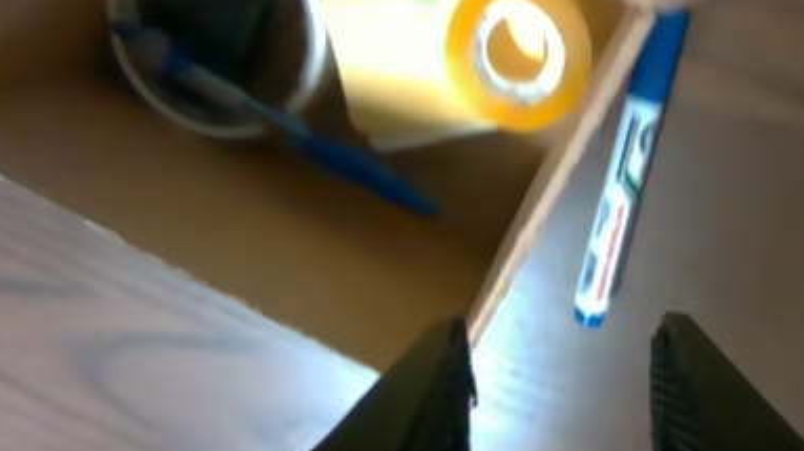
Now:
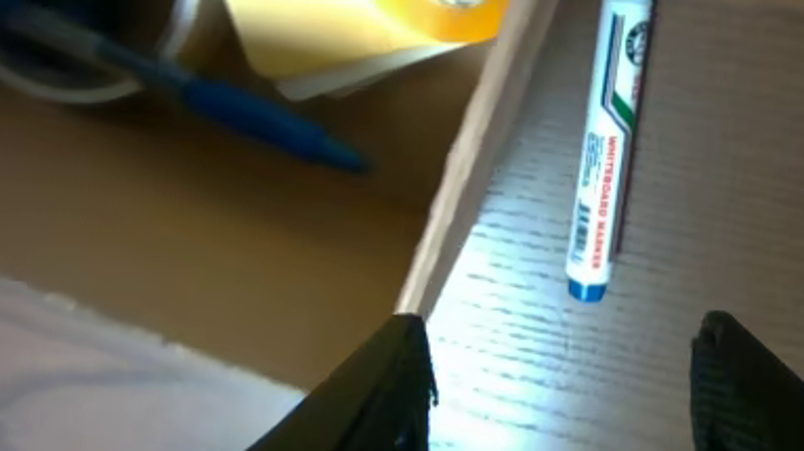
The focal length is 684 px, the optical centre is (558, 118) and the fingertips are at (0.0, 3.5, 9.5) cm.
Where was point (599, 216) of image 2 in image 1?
[605, 262]
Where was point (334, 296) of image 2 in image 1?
[397, 305]
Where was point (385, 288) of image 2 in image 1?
[435, 304]
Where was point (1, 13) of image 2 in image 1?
[170, 66]
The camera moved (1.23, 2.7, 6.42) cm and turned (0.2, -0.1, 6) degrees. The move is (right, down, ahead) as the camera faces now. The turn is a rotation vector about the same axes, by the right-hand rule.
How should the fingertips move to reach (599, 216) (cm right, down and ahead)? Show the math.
Same point in image 1: (605, 262)
Lens distortion: small
Without the rotation = (605, 262) rotated by (-0.2, 0.1, -6) degrees = (621, 259)
Disparity in y = 259 - 216 = 43 px
Pixels from centre = 259 - 118 = 141 px
Depth = (focal length × move down - pixels from centre × move ahead) / disparity = (684 × 2.7 - 141 × 6.42) / 43 = (1846.8 - 905.22) / 43 = 941.58 / 43 = 21.9 cm
Right of the camera = (x - centre x) × depth / focal length = (599 - 558) × 21.9 / 684 = 1.3 cm
Down from the camera = (y - centre y) × depth / focal length = (216 - 118) × 21.9 / 684 = 3.1 cm
Offset = (right, down, depth) - fingertips = (1.3, 3.1, 21.9) - (0.0, 3.5, 9.5) = (1.3, -0.4, 12.4) cm
Is that point where the fingertips would close? no
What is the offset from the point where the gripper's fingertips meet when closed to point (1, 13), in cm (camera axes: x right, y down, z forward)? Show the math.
Same point in image 1: (170, 66)
Lens distortion: small
Without the rotation = (170, 66) rotated by (-0.2, 0.1, -6) degrees = (168, 109)
Disparity in x = 168 - 1 = 167 px
Pixels from centre = 168 - 558 = -390 px
Depth = (focal length × move right - pixels from centre × move ahead) / disparity = (684 × 1.23 - (-390) × 6.42) / 167 = (841.32 - (-2503.8)) / 167 = 3345.12 / 167 = 20.0 cm
Right of the camera ≈ -16.5 cm
Down from the camera ≈ -3.1 cm
Offset = (right, down, depth) - fingertips = (-16.5, -3.1, 20.0) - (0.0, 3.5, 9.5) = (-16.5, -6.6, 10.5) cm
Is that point where the fingertips would close? no
